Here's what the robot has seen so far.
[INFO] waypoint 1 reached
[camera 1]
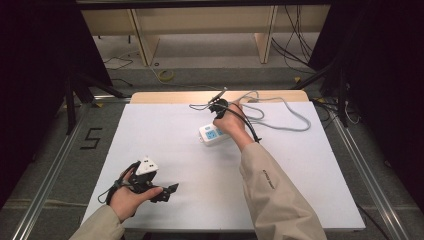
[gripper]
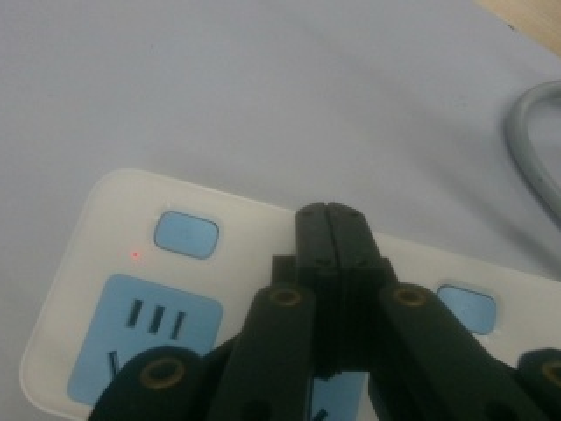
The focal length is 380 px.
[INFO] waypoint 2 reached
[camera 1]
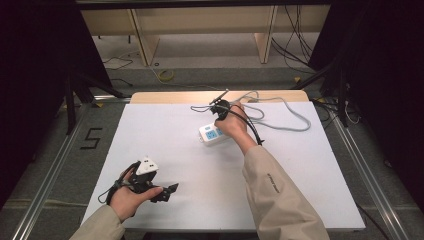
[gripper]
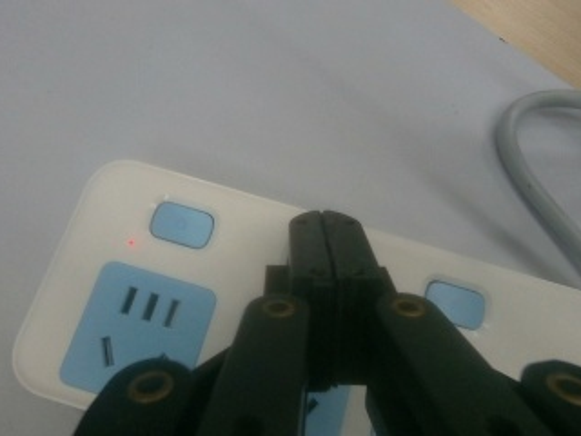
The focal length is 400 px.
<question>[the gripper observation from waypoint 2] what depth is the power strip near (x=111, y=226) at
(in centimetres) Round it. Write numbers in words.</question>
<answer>twelve centimetres</answer>
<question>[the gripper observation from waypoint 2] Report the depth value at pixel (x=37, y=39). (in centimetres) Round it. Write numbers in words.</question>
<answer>sixteen centimetres</answer>
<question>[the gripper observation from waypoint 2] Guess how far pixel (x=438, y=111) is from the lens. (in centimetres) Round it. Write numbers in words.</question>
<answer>seventeen centimetres</answer>
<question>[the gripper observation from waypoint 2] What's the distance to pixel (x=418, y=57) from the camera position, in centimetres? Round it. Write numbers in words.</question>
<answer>eighteen centimetres</answer>
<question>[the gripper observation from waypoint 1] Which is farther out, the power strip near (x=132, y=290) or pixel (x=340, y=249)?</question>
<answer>the power strip near (x=132, y=290)</answer>
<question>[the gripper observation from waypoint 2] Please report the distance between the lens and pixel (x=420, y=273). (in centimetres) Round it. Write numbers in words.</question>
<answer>twelve centimetres</answer>
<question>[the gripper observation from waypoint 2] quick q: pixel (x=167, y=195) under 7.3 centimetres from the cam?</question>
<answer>no</answer>
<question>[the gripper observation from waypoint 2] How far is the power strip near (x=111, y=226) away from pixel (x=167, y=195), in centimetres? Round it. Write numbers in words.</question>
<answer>two centimetres</answer>
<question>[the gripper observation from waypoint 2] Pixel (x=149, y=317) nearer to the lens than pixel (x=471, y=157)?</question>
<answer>yes</answer>
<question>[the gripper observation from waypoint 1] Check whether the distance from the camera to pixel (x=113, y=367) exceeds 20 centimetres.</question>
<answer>no</answer>
